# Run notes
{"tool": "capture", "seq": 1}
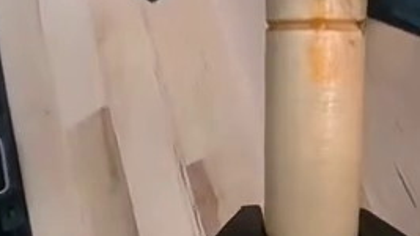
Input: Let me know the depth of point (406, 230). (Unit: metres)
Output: Its depth is about 0.195 metres.
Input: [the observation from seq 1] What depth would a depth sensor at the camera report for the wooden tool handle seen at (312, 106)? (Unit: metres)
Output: That's 0.087 metres.
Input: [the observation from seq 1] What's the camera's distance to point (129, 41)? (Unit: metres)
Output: Close to 0.308 metres.
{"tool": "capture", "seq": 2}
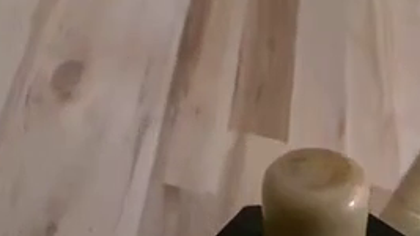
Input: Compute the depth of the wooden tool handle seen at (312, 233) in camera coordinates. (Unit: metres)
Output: Approximately 0.074 metres.
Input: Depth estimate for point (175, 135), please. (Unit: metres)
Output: Roughly 0.341 metres from the viewpoint.
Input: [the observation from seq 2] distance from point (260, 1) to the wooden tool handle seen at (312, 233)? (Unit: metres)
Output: About 0.364 metres.
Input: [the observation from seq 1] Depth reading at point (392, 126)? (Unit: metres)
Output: Close to 0.203 metres.
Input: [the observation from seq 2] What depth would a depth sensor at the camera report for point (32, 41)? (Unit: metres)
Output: 0.353 metres from the camera.
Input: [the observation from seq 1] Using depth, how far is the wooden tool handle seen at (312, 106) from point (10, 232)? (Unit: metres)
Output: I'd say 0.324 metres.
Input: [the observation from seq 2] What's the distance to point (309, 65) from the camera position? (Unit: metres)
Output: Somewhere near 0.397 metres.
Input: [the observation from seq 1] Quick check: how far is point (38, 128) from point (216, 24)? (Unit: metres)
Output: The distance is about 0.158 metres.
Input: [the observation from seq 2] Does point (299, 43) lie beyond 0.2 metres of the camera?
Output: yes
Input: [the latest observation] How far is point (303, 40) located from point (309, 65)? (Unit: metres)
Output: 0.024 metres or so.
